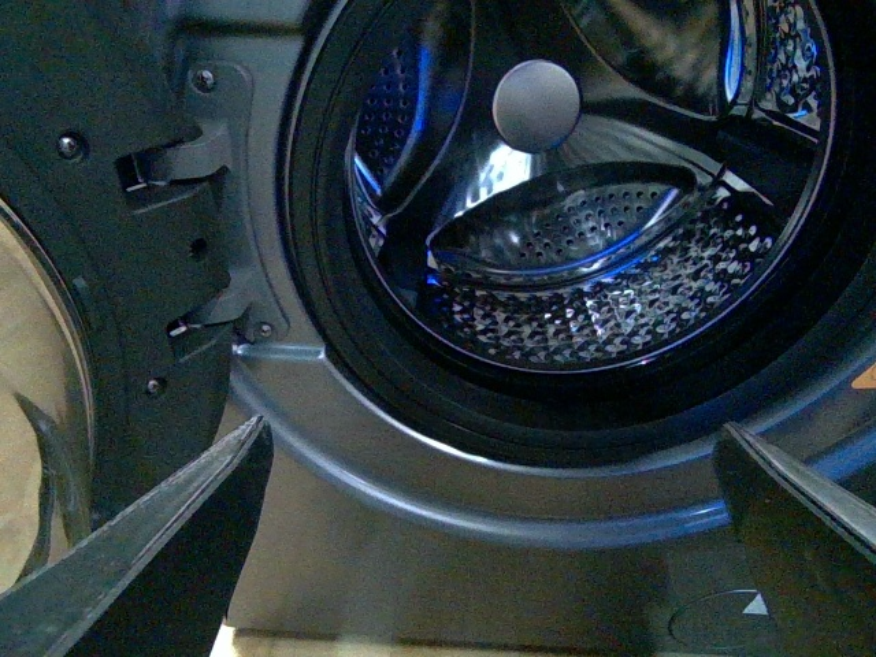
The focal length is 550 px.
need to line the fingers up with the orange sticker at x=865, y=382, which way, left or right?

Should be right.

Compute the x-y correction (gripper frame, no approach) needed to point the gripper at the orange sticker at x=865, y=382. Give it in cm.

The gripper should go 25.8 cm to the right and 12.8 cm down.

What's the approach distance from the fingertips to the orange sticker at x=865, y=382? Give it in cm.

20.0 cm ahead.

